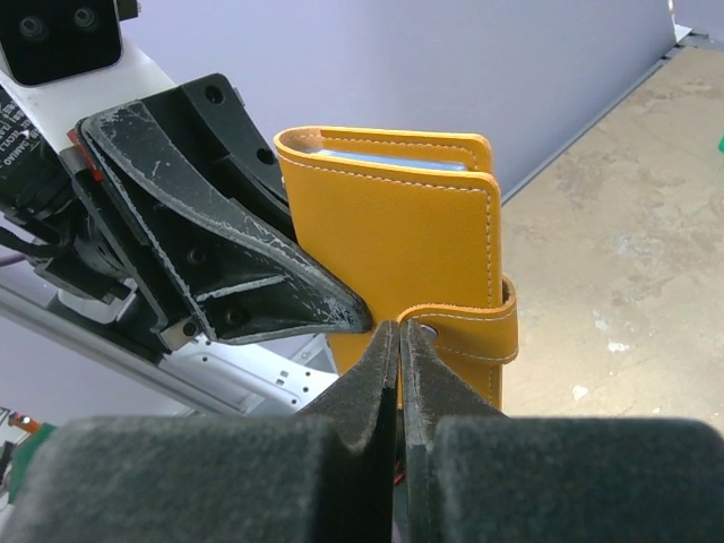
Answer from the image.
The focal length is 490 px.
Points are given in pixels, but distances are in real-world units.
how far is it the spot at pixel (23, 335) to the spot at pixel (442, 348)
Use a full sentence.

The straight-line distance between the spot at pixel (23, 335) and the spot at pixel (442, 348) is 90.1 cm.

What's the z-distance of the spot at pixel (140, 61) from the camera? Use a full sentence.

Looking through the camera, the spot at pixel (140, 61) is about 21.1 cm away.

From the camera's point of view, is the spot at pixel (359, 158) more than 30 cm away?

Nope

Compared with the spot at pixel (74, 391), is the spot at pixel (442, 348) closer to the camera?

Yep

